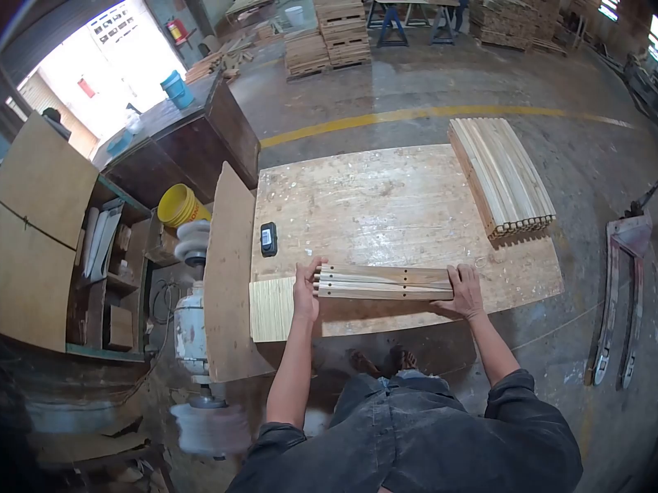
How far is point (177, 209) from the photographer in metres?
1.50

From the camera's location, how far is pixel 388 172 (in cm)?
79.3

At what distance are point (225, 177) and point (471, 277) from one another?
2.331 feet

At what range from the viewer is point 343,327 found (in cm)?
64.6

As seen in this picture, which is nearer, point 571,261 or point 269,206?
point 269,206

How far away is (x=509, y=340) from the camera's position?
125.0cm

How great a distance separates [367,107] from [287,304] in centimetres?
204.4

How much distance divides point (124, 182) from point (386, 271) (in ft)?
6.29

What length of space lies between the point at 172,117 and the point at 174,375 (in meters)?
1.84

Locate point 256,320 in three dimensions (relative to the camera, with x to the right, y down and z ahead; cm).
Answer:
(-21.3, 21.7, 69.4)

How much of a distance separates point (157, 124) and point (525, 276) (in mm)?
2098

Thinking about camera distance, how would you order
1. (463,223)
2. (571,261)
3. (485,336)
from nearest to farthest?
(485,336) → (463,223) → (571,261)

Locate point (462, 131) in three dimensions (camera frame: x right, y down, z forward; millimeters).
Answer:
(454, -392, 709)

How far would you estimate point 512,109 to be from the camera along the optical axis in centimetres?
174.5

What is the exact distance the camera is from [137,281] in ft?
5.14

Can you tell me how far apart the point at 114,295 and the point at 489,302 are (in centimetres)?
207.1

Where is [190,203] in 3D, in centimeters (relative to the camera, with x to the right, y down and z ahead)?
(-98.0, -29.7, 158.3)

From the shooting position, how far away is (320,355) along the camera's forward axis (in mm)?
1375

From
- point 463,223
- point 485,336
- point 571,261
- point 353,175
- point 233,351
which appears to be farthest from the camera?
point 571,261

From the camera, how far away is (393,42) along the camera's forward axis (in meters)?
2.37

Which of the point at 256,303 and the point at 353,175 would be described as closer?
the point at 256,303

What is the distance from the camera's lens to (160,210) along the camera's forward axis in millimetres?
1521
